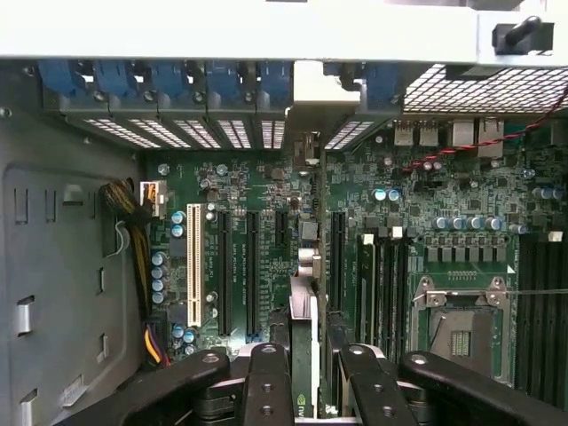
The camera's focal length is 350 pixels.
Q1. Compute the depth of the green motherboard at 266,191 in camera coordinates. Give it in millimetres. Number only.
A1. 255

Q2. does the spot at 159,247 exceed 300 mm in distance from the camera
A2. No

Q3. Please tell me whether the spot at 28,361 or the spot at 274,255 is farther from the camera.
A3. spot at 274,255

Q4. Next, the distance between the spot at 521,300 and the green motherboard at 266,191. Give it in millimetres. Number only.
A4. 208

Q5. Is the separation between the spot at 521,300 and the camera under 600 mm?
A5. Yes

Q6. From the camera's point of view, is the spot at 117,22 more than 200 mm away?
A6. No

